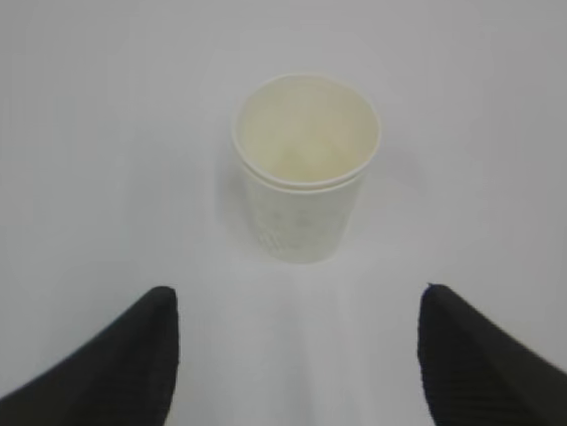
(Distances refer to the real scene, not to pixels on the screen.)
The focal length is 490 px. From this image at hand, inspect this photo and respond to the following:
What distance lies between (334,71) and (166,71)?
13.4cm

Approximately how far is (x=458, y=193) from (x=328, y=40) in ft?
0.586

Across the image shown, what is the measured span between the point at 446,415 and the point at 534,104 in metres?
0.331

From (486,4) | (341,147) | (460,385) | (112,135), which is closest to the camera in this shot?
(460,385)

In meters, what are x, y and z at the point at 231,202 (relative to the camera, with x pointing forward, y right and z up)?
(0.317, -0.033, 0.007)

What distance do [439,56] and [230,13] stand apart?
7.30 inches

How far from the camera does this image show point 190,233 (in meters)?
0.303

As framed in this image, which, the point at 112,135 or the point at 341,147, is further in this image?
the point at 112,135

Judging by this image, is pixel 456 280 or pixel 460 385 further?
pixel 456 280

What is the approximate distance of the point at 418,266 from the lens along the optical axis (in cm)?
29.1

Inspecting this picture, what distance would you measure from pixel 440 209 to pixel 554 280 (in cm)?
7.5

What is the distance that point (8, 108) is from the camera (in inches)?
14.32

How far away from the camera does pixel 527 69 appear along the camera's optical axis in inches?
15.46

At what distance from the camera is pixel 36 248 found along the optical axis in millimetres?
296

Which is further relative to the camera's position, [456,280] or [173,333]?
[456,280]

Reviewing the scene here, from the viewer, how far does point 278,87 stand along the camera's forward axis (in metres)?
0.251

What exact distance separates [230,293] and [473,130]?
0.210 m

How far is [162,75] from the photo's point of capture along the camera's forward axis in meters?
0.386

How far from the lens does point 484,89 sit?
0.378 m

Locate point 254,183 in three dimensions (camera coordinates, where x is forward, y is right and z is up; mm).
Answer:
(222, -13, 13)

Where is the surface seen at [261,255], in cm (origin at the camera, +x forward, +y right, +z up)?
(29.5, -1.3, -2.5)

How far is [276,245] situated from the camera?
0.271 m

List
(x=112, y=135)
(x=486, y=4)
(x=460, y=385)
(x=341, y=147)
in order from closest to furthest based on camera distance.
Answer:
1. (x=460, y=385)
2. (x=341, y=147)
3. (x=112, y=135)
4. (x=486, y=4)
